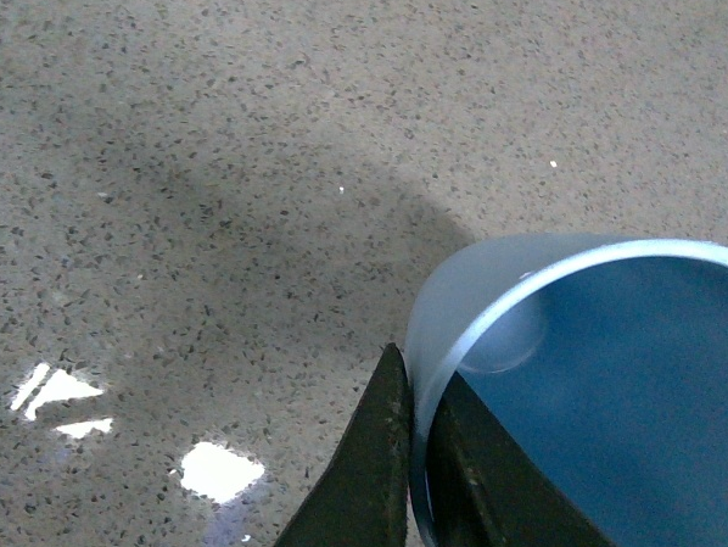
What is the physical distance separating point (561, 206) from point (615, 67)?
3.61 inches

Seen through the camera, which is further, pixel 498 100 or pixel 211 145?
pixel 498 100

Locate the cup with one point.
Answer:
(609, 380)

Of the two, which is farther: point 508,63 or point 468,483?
point 508,63

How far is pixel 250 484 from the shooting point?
173mm

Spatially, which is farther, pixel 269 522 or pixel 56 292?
pixel 269 522

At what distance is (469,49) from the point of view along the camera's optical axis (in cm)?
22.5

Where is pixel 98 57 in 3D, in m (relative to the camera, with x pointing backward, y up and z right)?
(-0.162, 0.073, -0.090)

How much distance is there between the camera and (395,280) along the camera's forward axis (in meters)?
0.201

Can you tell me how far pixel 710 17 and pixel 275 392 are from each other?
1.137 feet

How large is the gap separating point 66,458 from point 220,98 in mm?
132

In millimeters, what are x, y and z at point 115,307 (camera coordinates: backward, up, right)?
(-160, -11, -82)

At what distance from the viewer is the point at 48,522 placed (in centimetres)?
14.9

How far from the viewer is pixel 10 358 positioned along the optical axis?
0.486ft

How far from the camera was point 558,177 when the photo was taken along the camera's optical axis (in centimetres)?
24.1

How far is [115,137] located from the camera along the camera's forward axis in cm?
16.3

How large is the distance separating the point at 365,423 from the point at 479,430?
0.017 m

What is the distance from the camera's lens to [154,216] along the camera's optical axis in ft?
0.545
